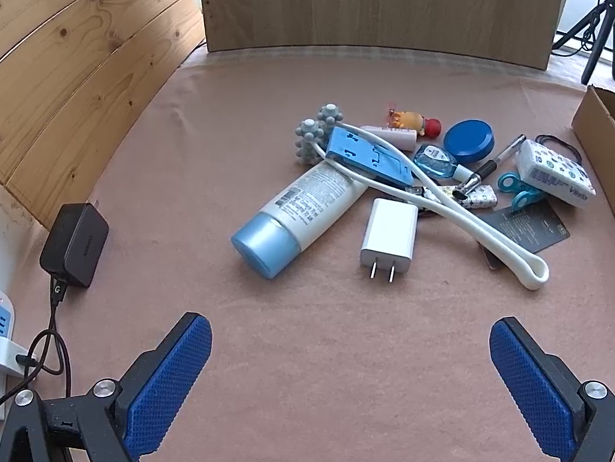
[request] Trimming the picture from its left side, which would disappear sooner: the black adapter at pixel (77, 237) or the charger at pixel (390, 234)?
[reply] the black adapter
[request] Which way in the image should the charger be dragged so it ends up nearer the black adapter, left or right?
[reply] left
